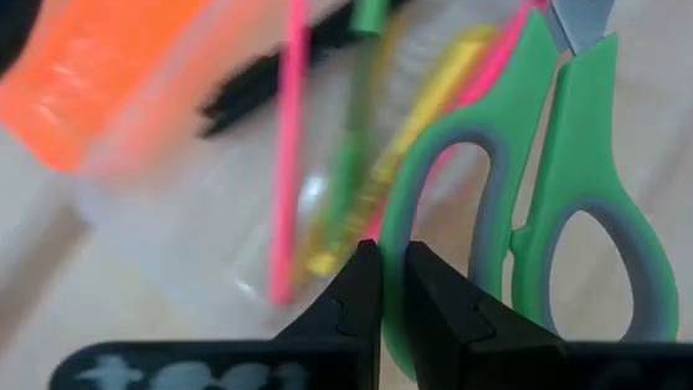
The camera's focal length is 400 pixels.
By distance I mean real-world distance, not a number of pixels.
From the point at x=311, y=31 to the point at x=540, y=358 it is 177 mm.
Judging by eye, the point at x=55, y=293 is 217 mm from the camera.
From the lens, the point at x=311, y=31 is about 186 mm away.
